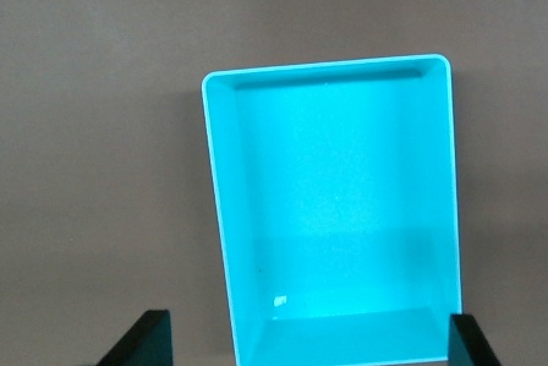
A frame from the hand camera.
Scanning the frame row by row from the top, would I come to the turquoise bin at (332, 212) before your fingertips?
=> yes
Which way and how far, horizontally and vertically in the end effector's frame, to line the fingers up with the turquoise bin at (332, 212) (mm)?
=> left 2, down 61
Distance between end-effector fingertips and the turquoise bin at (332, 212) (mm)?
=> 410
